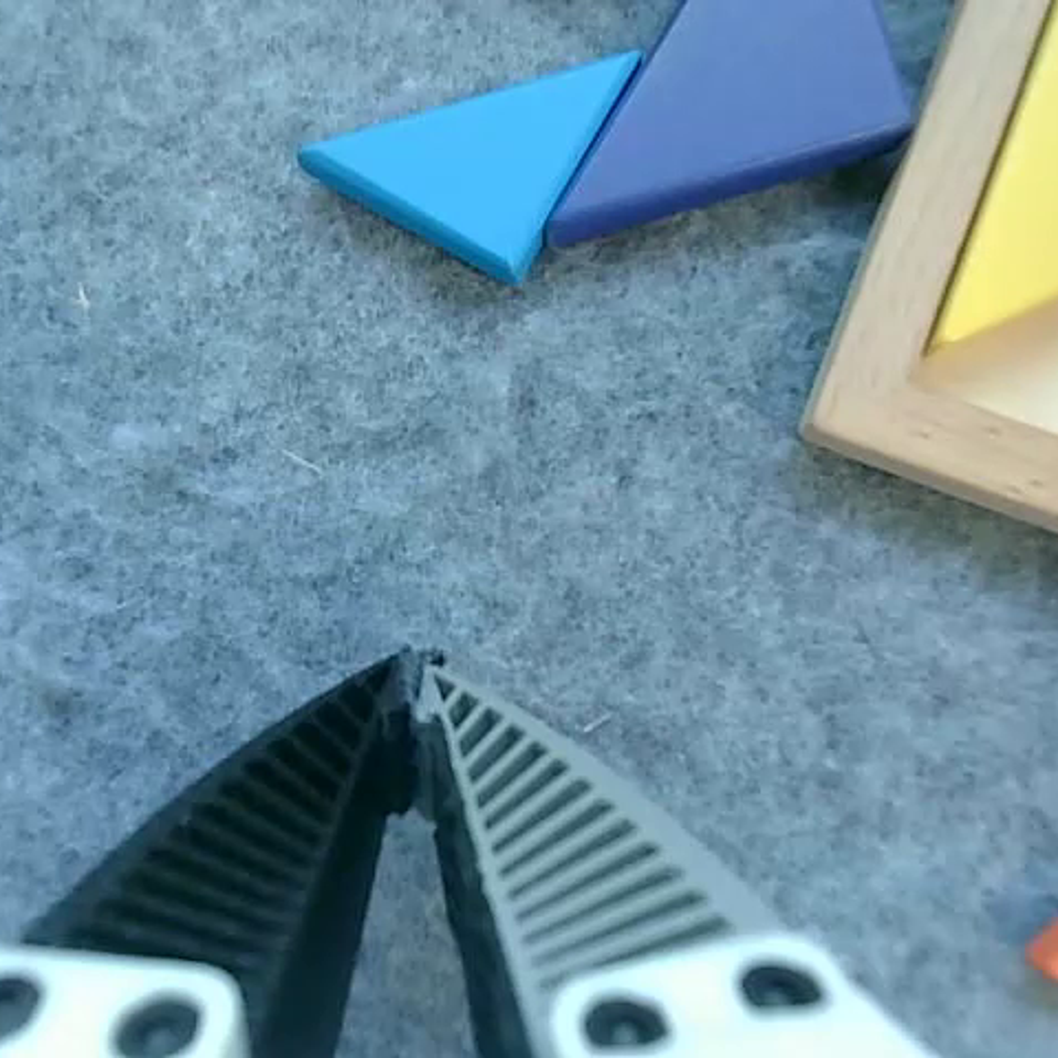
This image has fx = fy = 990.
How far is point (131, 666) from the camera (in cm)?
13.8
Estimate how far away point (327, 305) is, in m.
0.14
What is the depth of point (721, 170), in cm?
12.4
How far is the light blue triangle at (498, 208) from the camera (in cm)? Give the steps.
Physical size ~ 2.5 cm
Edges: (467, 99), (519, 281)
Apparent size = sqrt((519 - 467)**2 + (281 - 99)**2) = 189 px
Depth = focal length * physical size / apparent size = 990 * 2.5 / 189 = 13.1 cm
